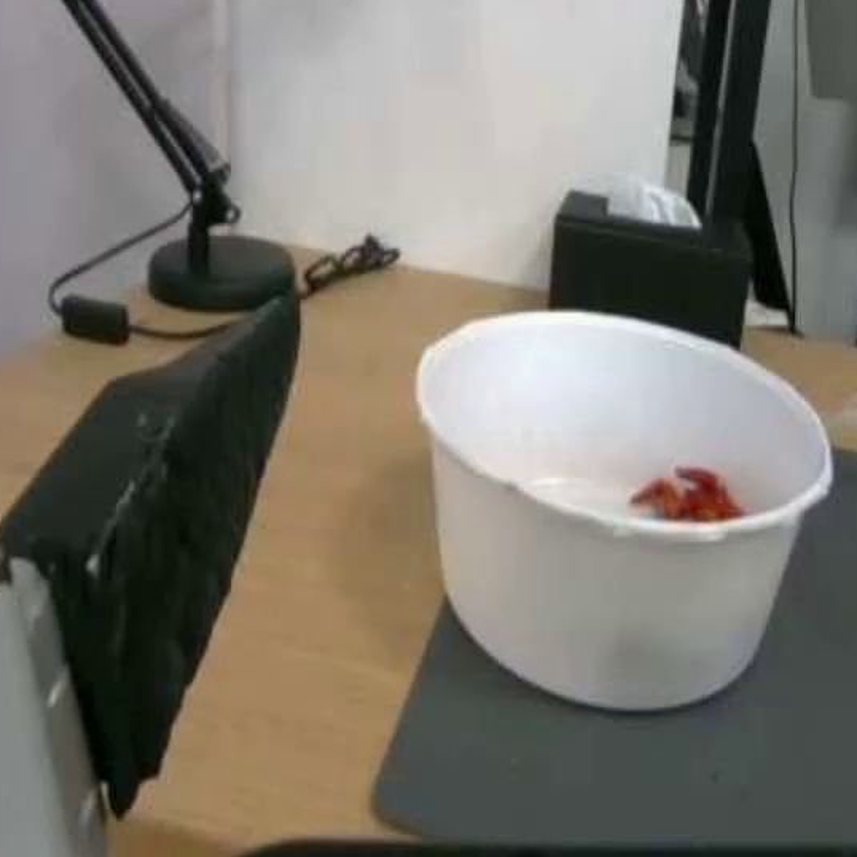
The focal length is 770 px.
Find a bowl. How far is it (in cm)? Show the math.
Position in the image: (614, 606)
Endpoints: (435, 511), (806, 511)
Span in pixels = 806 - 435 = 371 px
Real span ≈ 19.0 cm
Distance = focal length · real span / span in pixels = 770 · 19.0 / 371 = 39.4 cm
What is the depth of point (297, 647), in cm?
41.6
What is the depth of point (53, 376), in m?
0.63
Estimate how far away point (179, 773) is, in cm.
34.7
